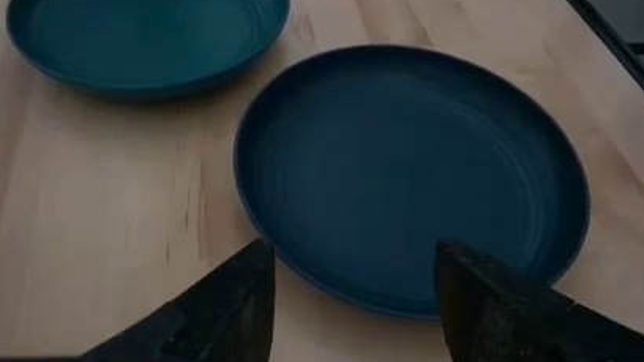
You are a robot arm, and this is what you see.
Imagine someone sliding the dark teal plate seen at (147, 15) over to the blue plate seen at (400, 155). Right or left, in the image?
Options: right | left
right
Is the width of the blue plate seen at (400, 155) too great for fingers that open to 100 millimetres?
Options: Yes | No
Yes
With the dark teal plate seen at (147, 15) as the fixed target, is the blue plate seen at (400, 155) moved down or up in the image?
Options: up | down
up
